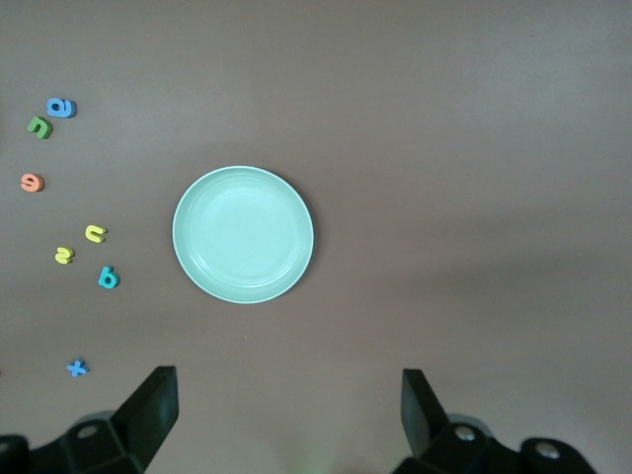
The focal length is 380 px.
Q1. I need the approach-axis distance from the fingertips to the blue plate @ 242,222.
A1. 39.8 centimetres

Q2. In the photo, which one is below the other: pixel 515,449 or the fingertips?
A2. pixel 515,449

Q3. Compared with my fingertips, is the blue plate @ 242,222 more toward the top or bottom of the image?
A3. top

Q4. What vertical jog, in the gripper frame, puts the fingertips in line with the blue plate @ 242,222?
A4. up: 3.7 centimetres

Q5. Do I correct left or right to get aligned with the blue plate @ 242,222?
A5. left

